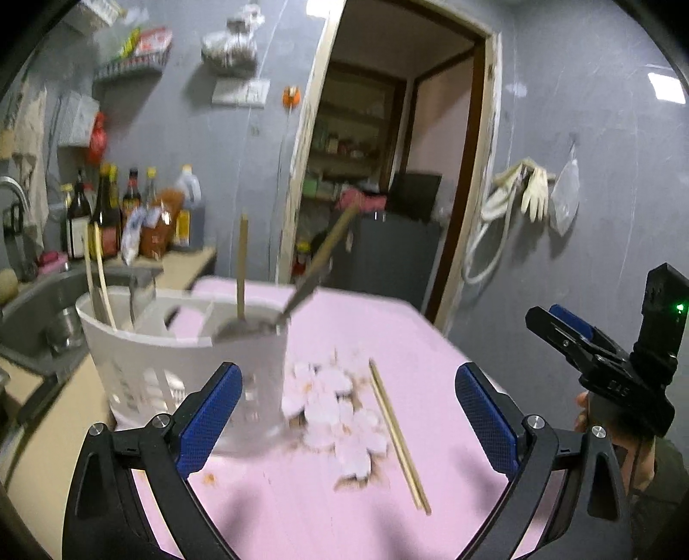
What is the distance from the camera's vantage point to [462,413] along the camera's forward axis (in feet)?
0.941

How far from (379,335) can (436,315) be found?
2.633 ft

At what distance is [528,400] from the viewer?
0.741m

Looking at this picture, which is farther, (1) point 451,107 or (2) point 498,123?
(1) point 451,107

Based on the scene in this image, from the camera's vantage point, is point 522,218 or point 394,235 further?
point 394,235

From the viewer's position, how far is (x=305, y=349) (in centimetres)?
36.9

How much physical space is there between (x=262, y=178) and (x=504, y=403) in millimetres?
812

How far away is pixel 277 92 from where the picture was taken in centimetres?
62.0

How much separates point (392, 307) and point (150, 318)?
0.473m

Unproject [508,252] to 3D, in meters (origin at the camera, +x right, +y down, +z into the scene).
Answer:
(0.654, -0.154, 0.913)

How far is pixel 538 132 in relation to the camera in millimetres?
697

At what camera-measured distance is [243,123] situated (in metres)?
0.634

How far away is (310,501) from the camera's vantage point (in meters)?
0.162

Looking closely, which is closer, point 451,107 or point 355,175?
point 451,107

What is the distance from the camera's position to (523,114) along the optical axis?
0.745 m

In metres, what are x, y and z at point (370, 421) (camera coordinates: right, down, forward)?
(0.028, 0.145, 0.266)

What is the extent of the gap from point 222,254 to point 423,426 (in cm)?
75.5

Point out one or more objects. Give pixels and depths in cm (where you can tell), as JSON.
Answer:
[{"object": "white slotted utensil holder", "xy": [172, 365], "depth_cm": 14.2}, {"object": "pink table", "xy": [409, 345], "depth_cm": 43.1}, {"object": "sink", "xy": [48, 310]}, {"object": "ladle", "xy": [304, 290], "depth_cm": 16.5}]
